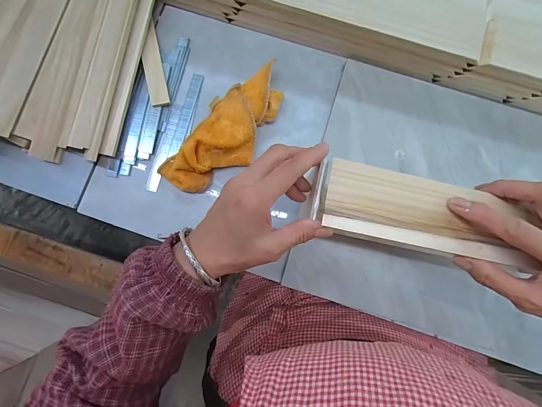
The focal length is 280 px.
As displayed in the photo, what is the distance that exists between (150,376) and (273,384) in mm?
95

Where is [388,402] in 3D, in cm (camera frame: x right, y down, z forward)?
(7.0, 11.8, 16.5)

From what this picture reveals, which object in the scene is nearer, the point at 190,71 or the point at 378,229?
the point at 378,229

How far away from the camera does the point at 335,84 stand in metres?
0.361

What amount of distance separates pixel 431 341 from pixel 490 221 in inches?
8.41

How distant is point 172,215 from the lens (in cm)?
33.9

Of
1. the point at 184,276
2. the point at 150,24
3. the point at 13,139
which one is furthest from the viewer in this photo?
the point at 150,24

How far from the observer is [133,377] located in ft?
0.655

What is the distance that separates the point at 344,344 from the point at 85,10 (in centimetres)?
43.7

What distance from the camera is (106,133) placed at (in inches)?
12.91

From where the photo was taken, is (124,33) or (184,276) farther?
(124,33)

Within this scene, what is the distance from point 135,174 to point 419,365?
0.344 metres

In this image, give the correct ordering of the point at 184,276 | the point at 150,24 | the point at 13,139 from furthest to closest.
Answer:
the point at 150,24 → the point at 13,139 → the point at 184,276

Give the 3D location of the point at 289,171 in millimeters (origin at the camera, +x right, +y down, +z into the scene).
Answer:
(14, -25, 218)

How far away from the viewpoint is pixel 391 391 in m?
0.171

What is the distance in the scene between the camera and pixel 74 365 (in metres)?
0.211

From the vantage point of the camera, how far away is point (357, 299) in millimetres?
336

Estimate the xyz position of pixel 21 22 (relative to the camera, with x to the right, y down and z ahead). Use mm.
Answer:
(-270, -195, 299)

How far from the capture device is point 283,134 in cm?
35.7

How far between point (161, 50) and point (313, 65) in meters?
0.199

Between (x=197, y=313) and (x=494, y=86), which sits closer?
(x=197, y=313)

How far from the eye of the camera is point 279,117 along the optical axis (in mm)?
358

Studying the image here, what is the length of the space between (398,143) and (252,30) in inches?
9.53
